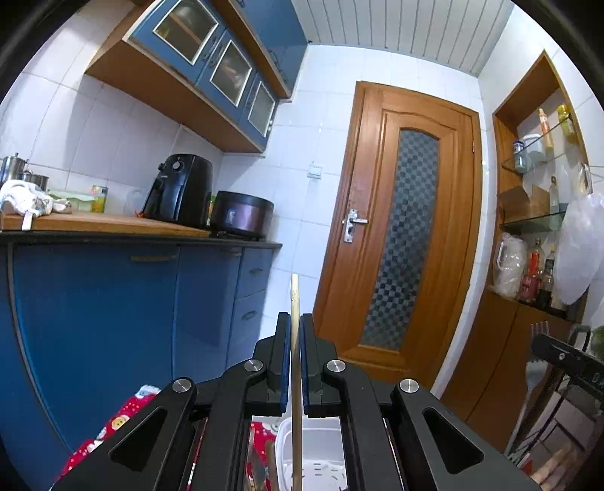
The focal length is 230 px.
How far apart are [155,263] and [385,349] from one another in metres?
1.22

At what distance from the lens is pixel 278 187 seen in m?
1.33

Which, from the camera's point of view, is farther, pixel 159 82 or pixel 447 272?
pixel 447 272

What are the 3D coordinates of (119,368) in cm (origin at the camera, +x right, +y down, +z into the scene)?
(-43.6, 26.8, 40.2)

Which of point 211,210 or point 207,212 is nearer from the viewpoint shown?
point 207,212

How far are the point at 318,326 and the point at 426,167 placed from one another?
1107 millimetres

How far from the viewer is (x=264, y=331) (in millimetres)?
1386

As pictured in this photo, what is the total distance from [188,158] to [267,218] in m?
0.50

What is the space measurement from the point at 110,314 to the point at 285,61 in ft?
4.95

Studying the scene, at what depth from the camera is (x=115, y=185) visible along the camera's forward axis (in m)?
0.71

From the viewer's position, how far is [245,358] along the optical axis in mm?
1245

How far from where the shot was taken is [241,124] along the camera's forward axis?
39.57 inches

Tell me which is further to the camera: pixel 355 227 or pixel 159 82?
pixel 355 227

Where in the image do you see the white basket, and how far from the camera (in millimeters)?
(320, 453), 233 millimeters

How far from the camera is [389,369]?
3.882 ft

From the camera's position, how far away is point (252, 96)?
3.277 ft

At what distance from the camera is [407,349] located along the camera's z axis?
1.17m

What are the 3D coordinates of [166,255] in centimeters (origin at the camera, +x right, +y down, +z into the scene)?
(-33.4, -0.9, 53.0)
